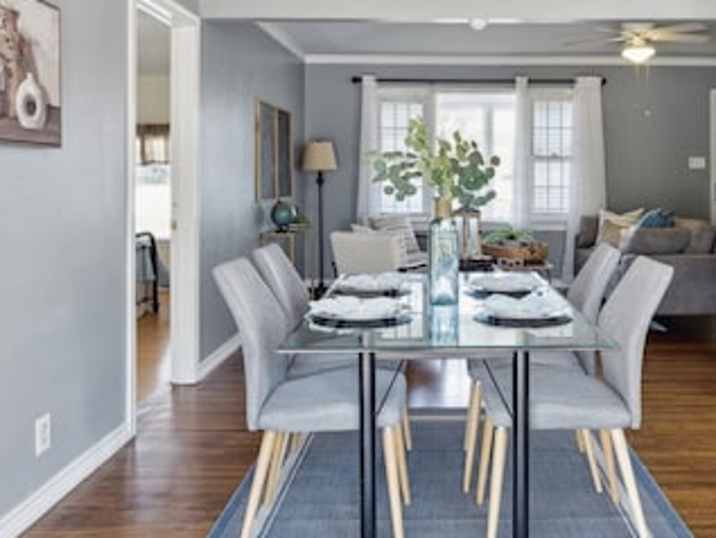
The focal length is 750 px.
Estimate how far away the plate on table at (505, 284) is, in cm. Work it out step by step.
Edges: (465, 284), (545, 284)
Actual size ~ 32.9 cm
Size in pixels = 545 - 465 = 80 px
Depth = focal length * actual size / size in pixels = 750 * 32.9 / 80 = 308.4 cm
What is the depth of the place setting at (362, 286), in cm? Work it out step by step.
Edges: (329, 287), (404, 284)
Actual size ~ 30.3 cm
Size in pixels = sqrt((404 - 329)**2 + (287 - 284)**2) = 75 px
Depth = focal length * actual size / size in pixels = 750 * 30.3 / 75 = 303.0 cm
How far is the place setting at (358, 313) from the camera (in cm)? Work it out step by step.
Edges: (306, 313), (410, 313)
Actual size ~ 33.3 cm
Size in pixels = 410 - 306 = 104 px
Depth = focal length * actual size / size in pixels = 750 * 33.3 / 104 = 240.1 cm
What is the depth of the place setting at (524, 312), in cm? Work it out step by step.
Edges: (476, 313), (570, 307)
Actual size ~ 31.0 cm
Size in pixels = sqrt((570 - 476)**2 + (313 - 307)**2) = 94 px
Depth = focal length * actual size / size in pixels = 750 * 31.0 / 94 = 247.3 cm
